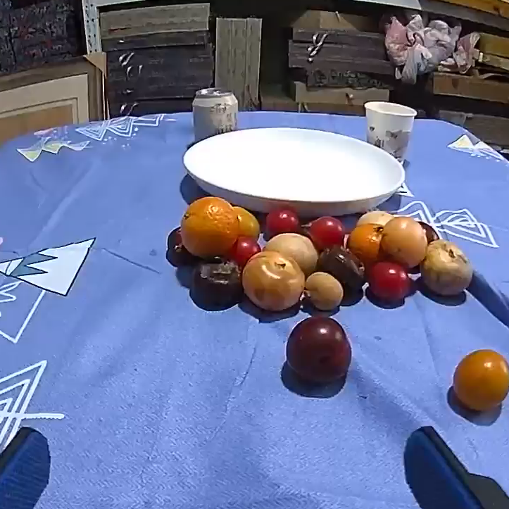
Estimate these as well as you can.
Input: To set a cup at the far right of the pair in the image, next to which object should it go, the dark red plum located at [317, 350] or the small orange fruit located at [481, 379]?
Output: the small orange fruit
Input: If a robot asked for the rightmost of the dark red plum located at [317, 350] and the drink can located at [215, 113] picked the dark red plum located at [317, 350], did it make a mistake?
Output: no
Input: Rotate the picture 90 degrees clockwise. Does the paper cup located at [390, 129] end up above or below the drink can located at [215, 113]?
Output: below
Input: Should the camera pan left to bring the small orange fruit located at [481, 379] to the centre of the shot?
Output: no
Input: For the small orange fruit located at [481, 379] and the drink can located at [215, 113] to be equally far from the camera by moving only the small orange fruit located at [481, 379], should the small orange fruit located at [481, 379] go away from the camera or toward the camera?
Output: away from the camera
